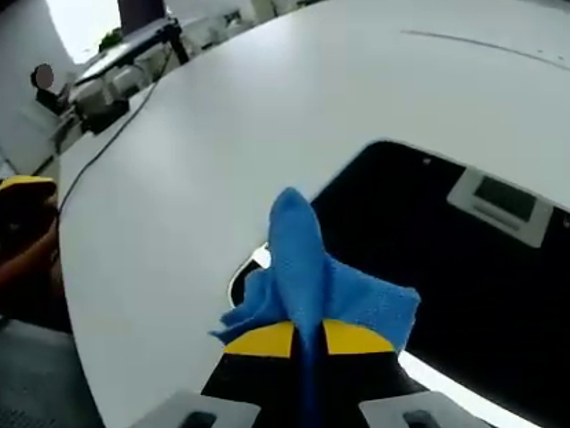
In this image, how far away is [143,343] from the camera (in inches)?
6.09

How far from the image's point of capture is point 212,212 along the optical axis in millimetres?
214

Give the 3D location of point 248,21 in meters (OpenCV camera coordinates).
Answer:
(-0.619, -3.109, 3.949)

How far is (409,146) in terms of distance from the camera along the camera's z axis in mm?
192

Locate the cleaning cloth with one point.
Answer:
[311,282]

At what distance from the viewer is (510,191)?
0.458ft

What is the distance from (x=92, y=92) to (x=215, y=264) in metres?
2.209

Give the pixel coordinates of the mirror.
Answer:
(499, 310)

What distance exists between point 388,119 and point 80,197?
0.376 meters

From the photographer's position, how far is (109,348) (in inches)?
6.18

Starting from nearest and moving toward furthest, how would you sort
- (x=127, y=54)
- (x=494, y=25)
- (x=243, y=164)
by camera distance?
(x=243, y=164) < (x=494, y=25) < (x=127, y=54)

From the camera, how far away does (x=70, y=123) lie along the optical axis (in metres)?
1.722

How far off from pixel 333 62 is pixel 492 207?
29.5 cm

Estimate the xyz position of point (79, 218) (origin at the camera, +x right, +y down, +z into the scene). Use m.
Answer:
(-0.243, 0.009, 0.282)

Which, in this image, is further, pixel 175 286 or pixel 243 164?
pixel 243 164

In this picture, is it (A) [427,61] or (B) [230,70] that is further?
(B) [230,70]

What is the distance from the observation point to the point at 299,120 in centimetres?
26.6

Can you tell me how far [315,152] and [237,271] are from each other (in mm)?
115

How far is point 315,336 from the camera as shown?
0.102 meters
